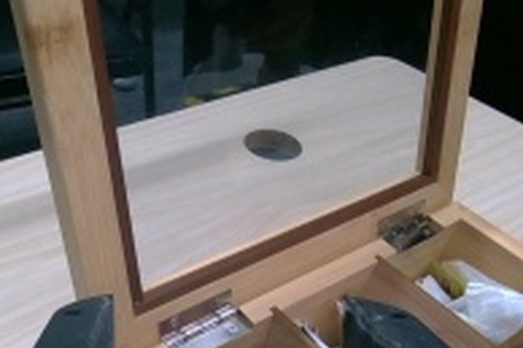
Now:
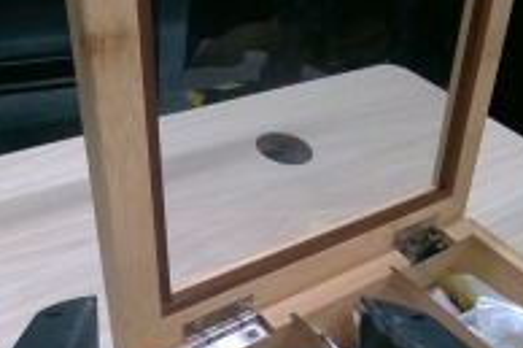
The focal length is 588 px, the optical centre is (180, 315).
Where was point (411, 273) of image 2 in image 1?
[397, 262]
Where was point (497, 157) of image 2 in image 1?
[491, 143]
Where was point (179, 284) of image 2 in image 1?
[152, 281]
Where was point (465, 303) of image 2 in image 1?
[456, 289]
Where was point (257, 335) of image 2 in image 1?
[238, 331]
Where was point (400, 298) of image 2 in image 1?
[385, 289]
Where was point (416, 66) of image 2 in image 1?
[389, 48]
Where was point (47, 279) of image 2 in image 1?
[32, 285]
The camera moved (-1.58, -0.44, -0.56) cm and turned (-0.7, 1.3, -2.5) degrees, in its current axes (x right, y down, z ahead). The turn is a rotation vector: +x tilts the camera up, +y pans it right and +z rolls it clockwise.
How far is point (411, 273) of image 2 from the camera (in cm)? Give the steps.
Same point in image 1: (397, 262)
Lens distortion: small
Without the rotation = (397, 262) rotated by (0.7, -1.3, 2.5) degrees = (384, 264)
Disparity in x = 384 − 411 = -27 px
Pixels from centre = 384 − 180 = 204 px
Depth = (focal length × move right − pixels from centre × move ahead) ÷ disparity = (588 × (-1.58) − 204 × (-0.56)) ÷ (-27) = (-929.04 − (-114.24)) ÷ (-27) = -814.8 ÷ (-27) = 30.2 cm
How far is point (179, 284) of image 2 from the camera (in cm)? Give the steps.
Same point in image 1: (152, 281)
Lens distortion: small
Without the rotation = (152, 281) rotated by (0.7, -1.3, 2.5) degrees = (140, 272)
Disparity in x = 140 − 179 = -39 px
Pixels from centre = 140 − 180 = -40 px
Depth = (focal length × move right − pixels from centre × move ahead) ÷ disparity = (588 × (-1.58) − (-40) × (-0.56)) ÷ (-39) = (-929.04 − 22.4) ÷ (-39) = -951.44 ÷ (-39) = 24.4 cm
